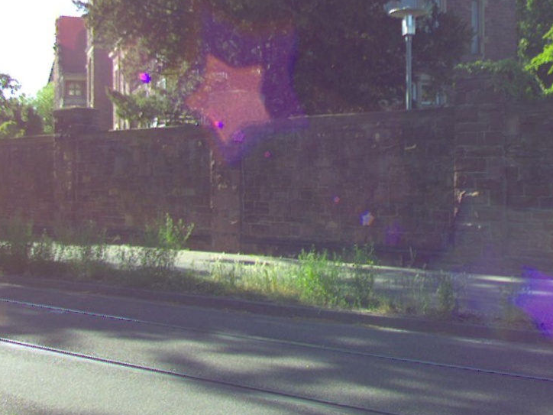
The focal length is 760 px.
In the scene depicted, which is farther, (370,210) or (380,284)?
(370,210)

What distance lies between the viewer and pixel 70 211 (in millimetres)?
16330

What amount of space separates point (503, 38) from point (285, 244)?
2828cm

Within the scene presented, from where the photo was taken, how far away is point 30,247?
11638mm

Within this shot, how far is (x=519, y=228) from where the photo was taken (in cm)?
1016

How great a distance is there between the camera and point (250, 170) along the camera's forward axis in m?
13.2

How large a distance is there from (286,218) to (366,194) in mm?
1639

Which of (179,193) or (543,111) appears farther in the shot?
(179,193)

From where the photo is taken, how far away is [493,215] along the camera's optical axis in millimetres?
10260

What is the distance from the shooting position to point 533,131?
32.6 feet

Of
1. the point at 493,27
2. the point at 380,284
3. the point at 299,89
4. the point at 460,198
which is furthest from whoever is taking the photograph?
the point at 493,27

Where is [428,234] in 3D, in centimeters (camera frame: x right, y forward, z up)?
(221, 1101, -37)

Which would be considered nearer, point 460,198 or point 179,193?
point 460,198

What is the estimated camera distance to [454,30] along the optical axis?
19.5 meters

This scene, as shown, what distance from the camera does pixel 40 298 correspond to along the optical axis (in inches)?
400

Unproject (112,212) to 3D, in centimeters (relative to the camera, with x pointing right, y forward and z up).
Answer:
(-332, 1556, -8)

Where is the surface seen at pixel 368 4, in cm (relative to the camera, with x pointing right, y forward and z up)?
(206, 1668, 439)

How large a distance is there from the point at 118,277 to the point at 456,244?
4.72m

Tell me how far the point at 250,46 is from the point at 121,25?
3.41m

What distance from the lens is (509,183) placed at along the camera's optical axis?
10.2m

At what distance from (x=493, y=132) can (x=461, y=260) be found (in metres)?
1.78

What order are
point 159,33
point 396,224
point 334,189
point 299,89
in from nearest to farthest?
point 396,224
point 334,189
point 299,89
point 159,33

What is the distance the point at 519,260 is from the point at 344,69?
929 centimetres
